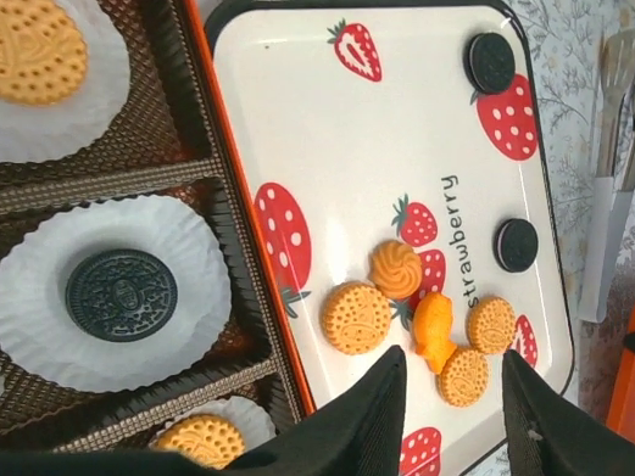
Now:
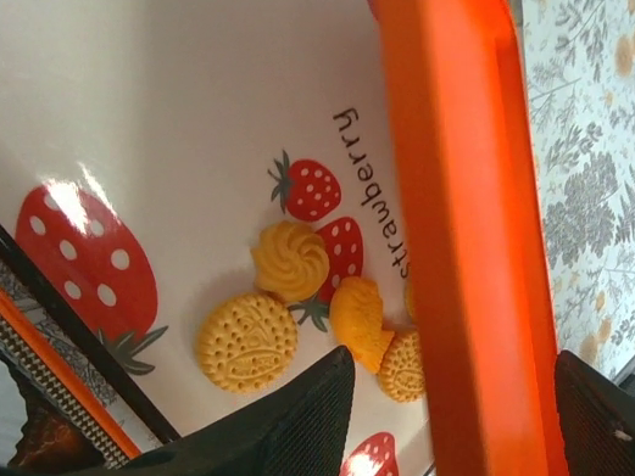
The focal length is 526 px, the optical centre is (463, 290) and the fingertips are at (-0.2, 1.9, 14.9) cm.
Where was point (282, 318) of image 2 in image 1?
[384, 306]
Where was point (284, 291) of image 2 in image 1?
[387, 289]
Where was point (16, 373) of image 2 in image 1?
[231, 288]
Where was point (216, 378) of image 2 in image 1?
[333, 335]
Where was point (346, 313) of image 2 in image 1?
[427, 316]
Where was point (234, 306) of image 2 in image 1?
[356, 288]
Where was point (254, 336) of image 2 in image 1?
[363, 313]
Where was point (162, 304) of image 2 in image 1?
[311, 275]
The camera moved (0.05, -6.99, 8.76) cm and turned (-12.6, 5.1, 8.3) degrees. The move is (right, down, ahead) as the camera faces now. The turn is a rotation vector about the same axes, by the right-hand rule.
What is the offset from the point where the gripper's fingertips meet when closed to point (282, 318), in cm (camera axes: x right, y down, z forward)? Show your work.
Match in image 1: (384, 306)
Lens distortion: small
Corrected for the turn = (384, 306) rotated by (12.6, -5.1, -8.3) degrees = (328, 204)
Parallax in y = 204 − 318 = -114 px
Pixels from centre = 204 − 290 = -86 px
Depth = (focal length × move down − pixels from centre × move ahead) / parallax = (526 × (-6.99) − (-86) × 8.76) / (-114) = (-3676.74 − (-753.36)) / (-114) = -2923.38 / (-114) = 25.6 cm
Right of the camera = (x − centre x) × depth / focal length = (282 − 463) × 25.6 / 526 = -8.8 cm
Down from the camera = (y − centre y) × depth / focal length = (318 − 290) × 25.6 / 526 = 1.4 cm
From the fingertips = (right, down, depth) − fingertips = (-8.8, 1.4, 25.6) − (-0.2, 1.9, 14.9) = (-8.6, -0.5, 10.7) cm
Between the fingers? no
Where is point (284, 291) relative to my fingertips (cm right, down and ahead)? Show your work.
Match in image 1: (387, 289)
Lens distortion: small
Corrected for the turn = (387, 289) rotated by (12.6, -5.1, -8.3) degrees = (328, 186)
Parallax in y = 186 − 291 = -105 px
Pixels from centre = 186 − 290 = -104 px
Depth = (focal length × move down − pixels from centre × move ahead) / parallax = (526 × (-6.99) − (-104) × 8.76) / (-105) = (-3676.74 − (-911.04)) / (-105) = -2765.7 / (-105) = 26.3 cm
Right of the camera = (x − centre x) × depth / focal length = (284 − 463) × 26.3 / 526 = -8.9 cm
Down from the camera = (y − centre y) × depth / focal length = (291 − 290) × 26.3 / 526 = 0.1 cm
From the fingertips = (right, down, depth) − fingertips = (-8.9, 0.1, 26.3) − (-0.2, 1.9, 14.9) = (-8.7, -1.8, 11.4) cm
Between the fingers? no
